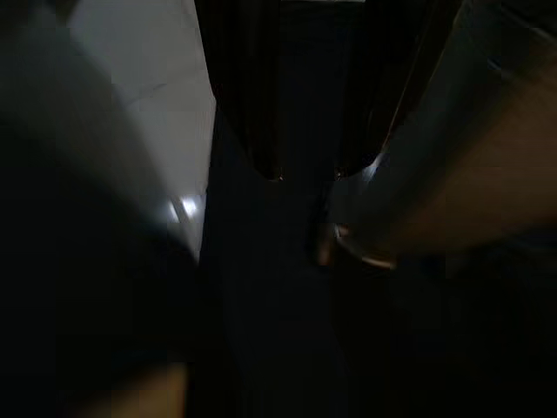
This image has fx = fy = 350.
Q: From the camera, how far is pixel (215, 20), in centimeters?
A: roughly 6.5 centimeters
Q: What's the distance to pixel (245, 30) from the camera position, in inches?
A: roughly 2.6 inches
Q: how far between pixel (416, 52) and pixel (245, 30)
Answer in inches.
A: roughly 1.4 inches
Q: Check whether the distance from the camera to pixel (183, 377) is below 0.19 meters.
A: yes
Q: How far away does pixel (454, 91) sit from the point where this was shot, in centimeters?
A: roughly 8.0 centimeters
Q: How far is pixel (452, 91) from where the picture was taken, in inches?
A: roughly 3.2 inches
